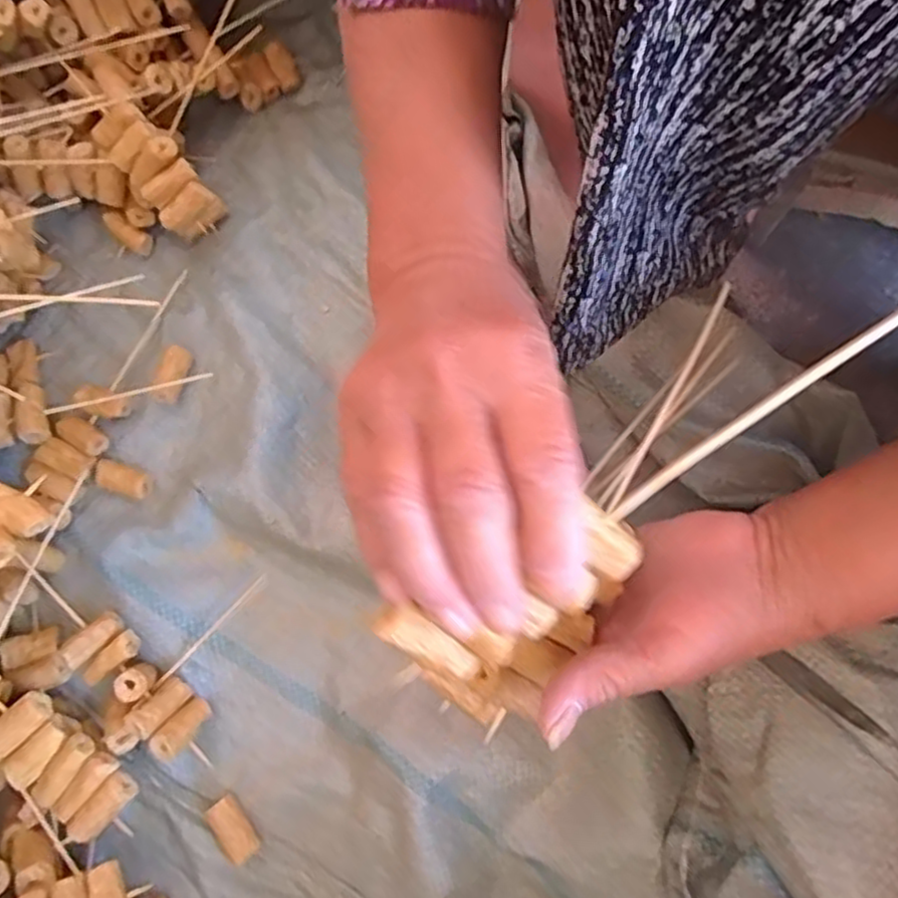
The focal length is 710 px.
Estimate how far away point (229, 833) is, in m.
0.427
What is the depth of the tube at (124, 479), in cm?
49.9
